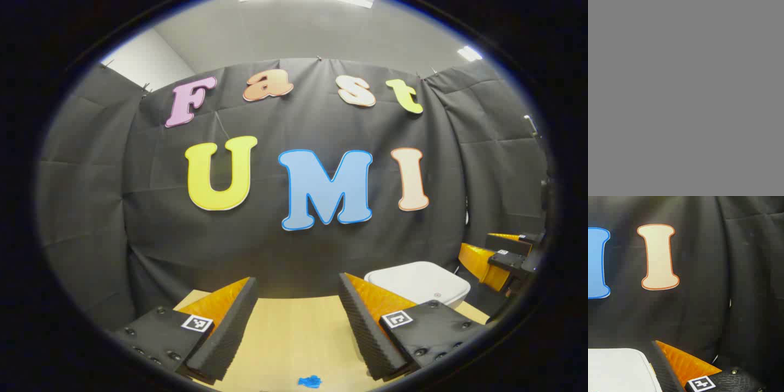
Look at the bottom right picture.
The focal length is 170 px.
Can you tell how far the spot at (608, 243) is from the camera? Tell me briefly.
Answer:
51.7 centimeters from the camera.
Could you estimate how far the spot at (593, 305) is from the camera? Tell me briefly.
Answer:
Approximately 51.7 centimeters.
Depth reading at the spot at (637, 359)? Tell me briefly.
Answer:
Estimated at 35.2 centimeters.
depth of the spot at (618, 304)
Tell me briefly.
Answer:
Depth: 57.8 centimeters.
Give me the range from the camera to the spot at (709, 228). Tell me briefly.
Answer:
I'd say 76.8 centimeters.
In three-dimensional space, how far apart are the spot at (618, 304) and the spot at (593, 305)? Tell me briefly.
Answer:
approx 9.8 centimeters
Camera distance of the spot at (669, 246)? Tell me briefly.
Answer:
It's roughly 67.7 centimeters from the lens.
